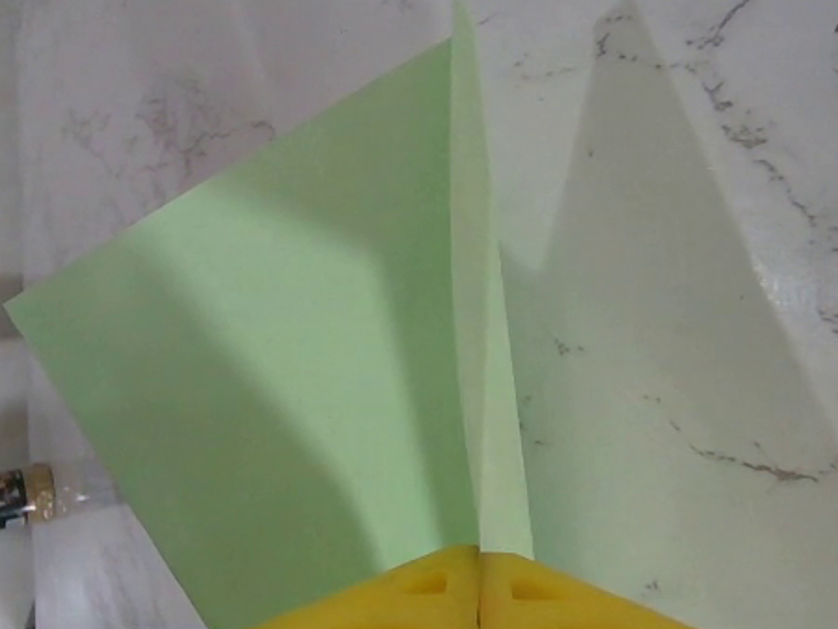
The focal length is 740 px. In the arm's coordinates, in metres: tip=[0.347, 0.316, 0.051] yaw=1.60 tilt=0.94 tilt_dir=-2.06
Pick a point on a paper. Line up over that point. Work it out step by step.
Paper: at (283, 317)
Where the gripper would land: (658, 529)
Error right in the image: about -0.037 m
Error up in the image: about 0.034 m
Image right, in the arm's axes = (cos(yaw), sin(yaw)) = (cos(1.60), sin(1.60)) = (-0.029, 1.000)
Image up, in the arm's axes = (-sin(yaw), cos(yaw)) = (-1.000, -0.029)
Move = error right * image right + error up * image up = -0.037 * (-0.029, 1.000) + 0.034 * (-1.000, -0.029) = (-0.033, -0.038) m
Target = tip + move = (0.347, 0.316) + (-0.033, -0.038) = (0.314, 0.278) m
Distance to move = sqrt((-0.033)^2 + (-0.038)^2) = 0.050 m
Lined up before the move (within 0.02 m)? 0.050 >= 0.02, so no
